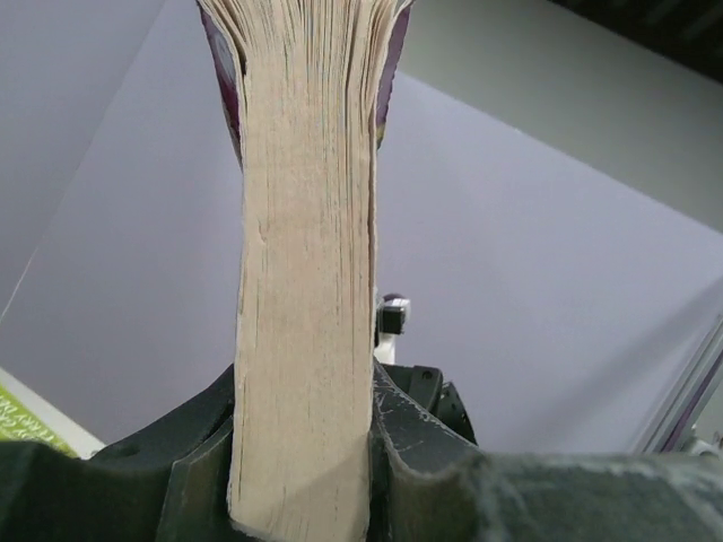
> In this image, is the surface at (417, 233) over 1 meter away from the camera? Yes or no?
No.
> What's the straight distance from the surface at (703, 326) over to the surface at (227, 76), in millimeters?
Approx. 840 millimeters.
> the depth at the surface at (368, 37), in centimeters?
Approx. 8.9 centimeters.
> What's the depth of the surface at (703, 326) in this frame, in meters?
Approx. 0.734 meters.
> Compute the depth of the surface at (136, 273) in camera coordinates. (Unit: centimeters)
Approx. 82.5 centimeters.
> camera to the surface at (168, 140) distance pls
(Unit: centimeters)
Approx. 82.5 centimeters.
